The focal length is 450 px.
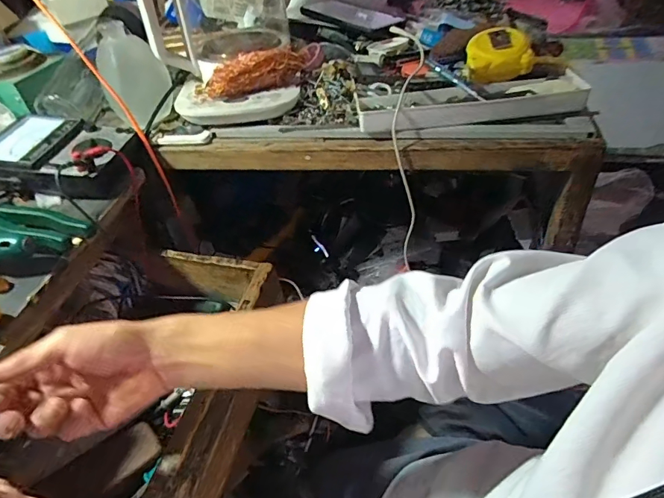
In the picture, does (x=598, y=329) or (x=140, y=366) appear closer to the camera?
(x=598, y=329)

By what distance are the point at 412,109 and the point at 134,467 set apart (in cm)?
50.0

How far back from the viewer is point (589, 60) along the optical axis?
177.4 centimetres

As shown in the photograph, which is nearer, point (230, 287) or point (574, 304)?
point (574, 304)

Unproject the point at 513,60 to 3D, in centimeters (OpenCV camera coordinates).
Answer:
(22.1, -23.0, 55.0)

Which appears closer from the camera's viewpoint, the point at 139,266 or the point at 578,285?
the point at 578,285

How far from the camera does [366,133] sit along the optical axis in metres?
0.552

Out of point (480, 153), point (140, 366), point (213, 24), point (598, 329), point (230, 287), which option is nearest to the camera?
point (598, 329)

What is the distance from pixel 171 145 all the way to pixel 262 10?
303mm

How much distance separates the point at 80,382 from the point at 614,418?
393 millimetres

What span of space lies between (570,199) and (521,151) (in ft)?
0.301

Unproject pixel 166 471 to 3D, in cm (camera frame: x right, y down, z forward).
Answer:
(-14.5, 19.4, 39.5)

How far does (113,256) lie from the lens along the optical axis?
0.597 meters

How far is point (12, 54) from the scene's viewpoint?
0.638 m

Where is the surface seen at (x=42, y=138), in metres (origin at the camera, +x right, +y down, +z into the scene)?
(-0.358, -0.137, 0.560)

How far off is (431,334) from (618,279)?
0.136 m

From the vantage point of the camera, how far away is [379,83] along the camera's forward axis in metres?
0.591

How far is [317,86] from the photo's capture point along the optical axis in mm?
617

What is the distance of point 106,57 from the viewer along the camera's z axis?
0.565 metres

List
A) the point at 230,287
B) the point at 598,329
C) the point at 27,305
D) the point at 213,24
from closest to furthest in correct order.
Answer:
1. the point at 598,329
2. the point at 27,305
3. the point at 230,287
4. the point at 213,24

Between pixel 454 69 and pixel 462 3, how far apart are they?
0.799ft

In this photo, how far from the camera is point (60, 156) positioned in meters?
0.544

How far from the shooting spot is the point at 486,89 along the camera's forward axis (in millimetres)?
548
